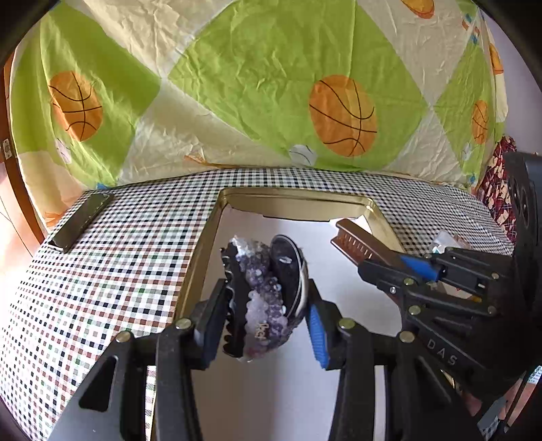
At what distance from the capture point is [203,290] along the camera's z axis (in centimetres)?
18.1

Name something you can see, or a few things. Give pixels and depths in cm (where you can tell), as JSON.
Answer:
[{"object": "dark phone", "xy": [83, 216]}, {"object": "gold tray", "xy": [200, 257], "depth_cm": 18.0}, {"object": "comb", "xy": [358, 241], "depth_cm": 15.1}, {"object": "basketball-print sheet", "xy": [271, 84], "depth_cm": 27.2}, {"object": "purple amethyst geode", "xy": [260, 298], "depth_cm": 9.4}, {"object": "checked tablecloth", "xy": [118, 257], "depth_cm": 21.3}]

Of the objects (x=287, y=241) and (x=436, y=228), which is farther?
(x=436, y=228)

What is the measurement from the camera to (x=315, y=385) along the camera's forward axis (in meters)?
0.121

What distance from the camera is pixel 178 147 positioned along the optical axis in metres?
0.334

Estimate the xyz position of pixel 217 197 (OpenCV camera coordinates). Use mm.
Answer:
(-53, -38, 228)

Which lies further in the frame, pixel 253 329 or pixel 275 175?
pixel 275 175

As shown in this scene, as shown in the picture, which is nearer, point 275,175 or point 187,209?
point 187,209

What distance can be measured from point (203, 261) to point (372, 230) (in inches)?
7.97

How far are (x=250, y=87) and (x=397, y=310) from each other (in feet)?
1.188

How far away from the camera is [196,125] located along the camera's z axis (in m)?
0.315

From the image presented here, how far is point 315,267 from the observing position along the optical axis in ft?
0.702

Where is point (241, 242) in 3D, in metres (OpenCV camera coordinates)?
(-0.014, 0.006, 0.118)

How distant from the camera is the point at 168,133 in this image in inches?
12.21

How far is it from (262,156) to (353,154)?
18.5 cm

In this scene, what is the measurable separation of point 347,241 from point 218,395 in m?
0.156

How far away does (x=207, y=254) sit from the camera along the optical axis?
0.201 metres

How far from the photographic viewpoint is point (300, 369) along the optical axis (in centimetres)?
13.2
